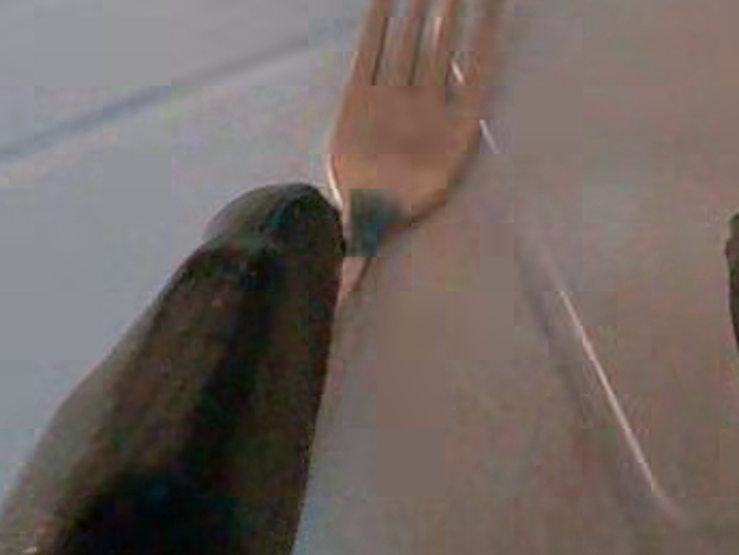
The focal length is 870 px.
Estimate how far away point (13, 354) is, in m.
0.117
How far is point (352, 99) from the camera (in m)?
0.143
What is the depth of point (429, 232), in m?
0.128
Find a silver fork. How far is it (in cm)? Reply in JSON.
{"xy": [405, 136], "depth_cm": 13.7}
